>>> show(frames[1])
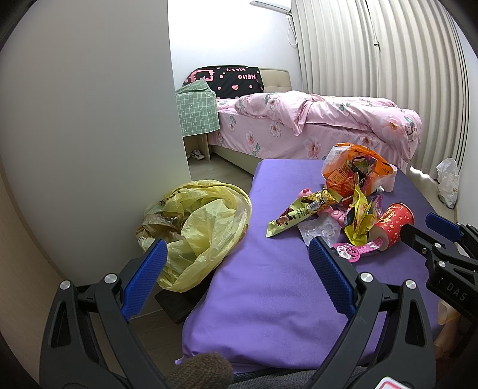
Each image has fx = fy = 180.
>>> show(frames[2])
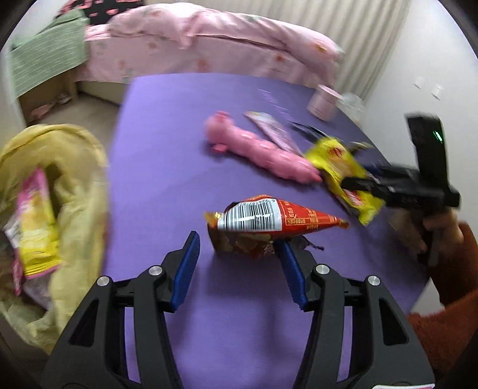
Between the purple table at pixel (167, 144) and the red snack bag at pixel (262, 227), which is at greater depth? The purple table is the more distant one.
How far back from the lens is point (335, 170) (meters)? Around 0.21 metres.
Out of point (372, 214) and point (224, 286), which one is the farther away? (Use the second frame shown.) Point (372, 214) sits farther back.
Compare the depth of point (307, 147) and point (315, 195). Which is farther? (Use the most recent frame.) The farther one is point (307, 147).
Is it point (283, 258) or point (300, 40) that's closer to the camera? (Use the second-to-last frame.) The closer one is point (283, 258).
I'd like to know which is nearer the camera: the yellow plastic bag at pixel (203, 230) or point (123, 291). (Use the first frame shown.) Point (123, 291), it seems.
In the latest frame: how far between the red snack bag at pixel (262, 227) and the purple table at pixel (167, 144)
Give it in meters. Roughly 0.16 metres.
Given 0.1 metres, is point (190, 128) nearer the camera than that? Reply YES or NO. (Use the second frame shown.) NO
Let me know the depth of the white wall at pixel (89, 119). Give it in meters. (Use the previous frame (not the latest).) It's about 0.28 metres away.
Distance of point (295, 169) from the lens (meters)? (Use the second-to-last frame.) Depth: 0.56 metres.
